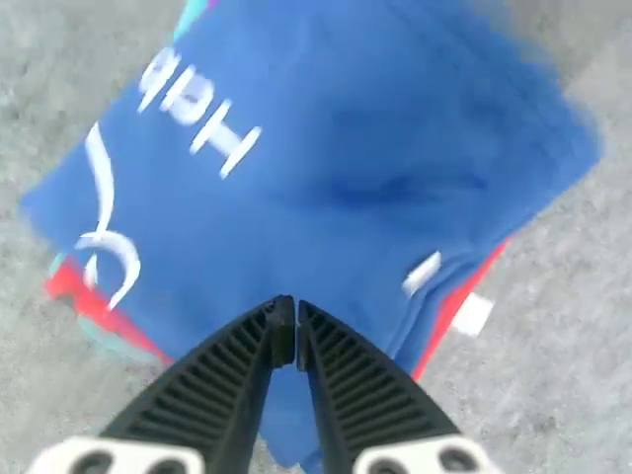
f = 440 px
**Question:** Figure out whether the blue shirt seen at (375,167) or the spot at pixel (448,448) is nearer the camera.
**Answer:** The spot at pixel (448,448)

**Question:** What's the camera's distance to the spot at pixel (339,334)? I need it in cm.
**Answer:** Around 11.5 cm

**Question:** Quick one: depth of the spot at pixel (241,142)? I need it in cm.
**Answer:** Around 19.0 cm

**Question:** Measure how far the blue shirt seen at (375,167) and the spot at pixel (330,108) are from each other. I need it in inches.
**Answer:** Around 1.3 in

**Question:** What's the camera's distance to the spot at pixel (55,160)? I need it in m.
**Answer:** Around 0.204 m

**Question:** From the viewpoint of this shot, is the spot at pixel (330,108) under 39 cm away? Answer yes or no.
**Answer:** Yes

